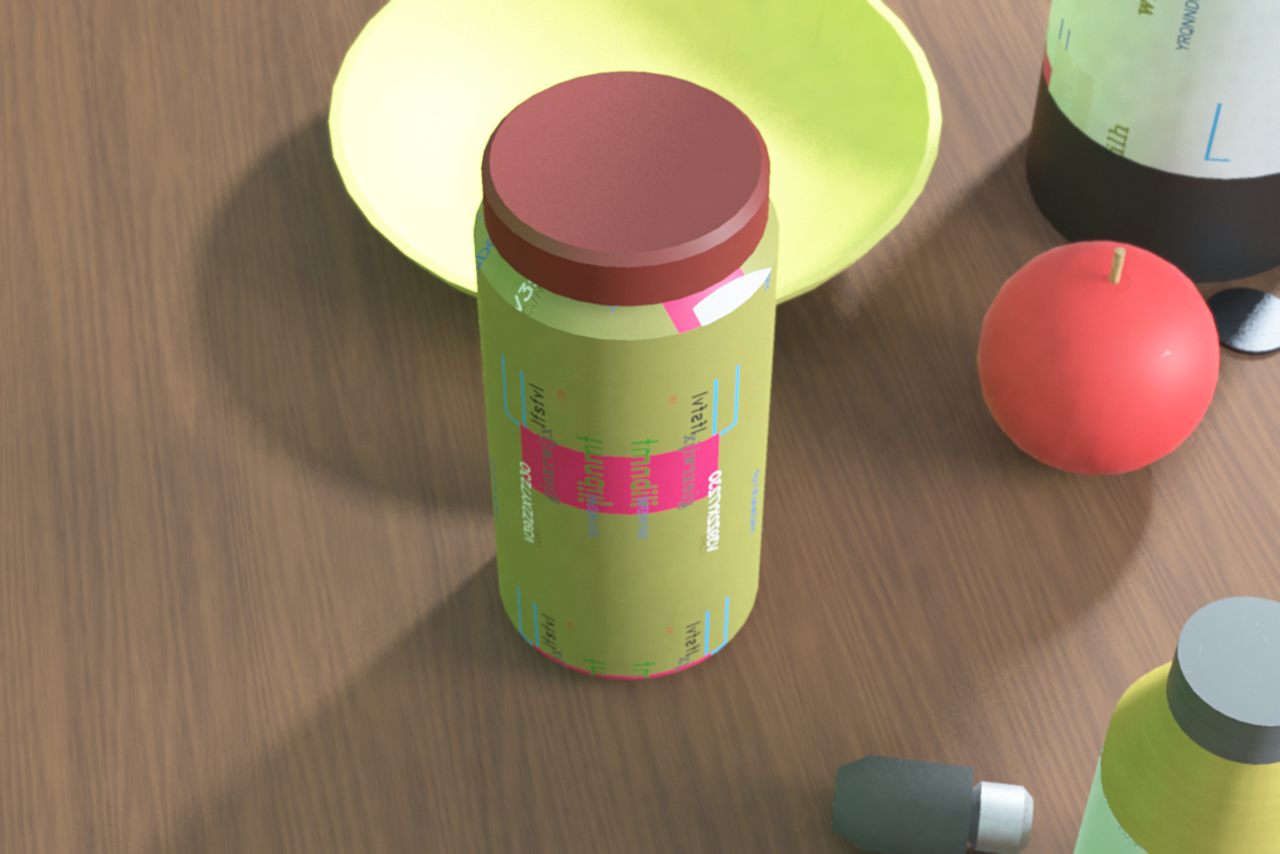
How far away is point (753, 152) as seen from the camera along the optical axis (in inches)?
18.36

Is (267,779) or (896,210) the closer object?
(267,779)

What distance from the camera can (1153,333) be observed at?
559 millimetres

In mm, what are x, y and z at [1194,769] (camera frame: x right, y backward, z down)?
(106, -436, 66)

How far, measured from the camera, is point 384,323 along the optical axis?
0.634m

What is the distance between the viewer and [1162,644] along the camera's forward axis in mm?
561

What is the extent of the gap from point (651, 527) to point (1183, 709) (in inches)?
5.03

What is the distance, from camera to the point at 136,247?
654 mm

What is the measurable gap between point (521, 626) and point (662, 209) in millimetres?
138

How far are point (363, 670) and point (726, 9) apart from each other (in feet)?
0.832

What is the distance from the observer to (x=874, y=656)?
1.832ft

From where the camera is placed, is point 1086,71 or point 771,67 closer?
point 1086,71

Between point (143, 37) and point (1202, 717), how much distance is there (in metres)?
0.429

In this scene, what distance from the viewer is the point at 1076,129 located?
2.065 feet

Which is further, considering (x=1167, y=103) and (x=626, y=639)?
(x=1167, y=103)

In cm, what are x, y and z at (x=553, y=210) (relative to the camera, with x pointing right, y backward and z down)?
(-1.7, -45.5, -4.3)

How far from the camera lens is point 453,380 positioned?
0.620m
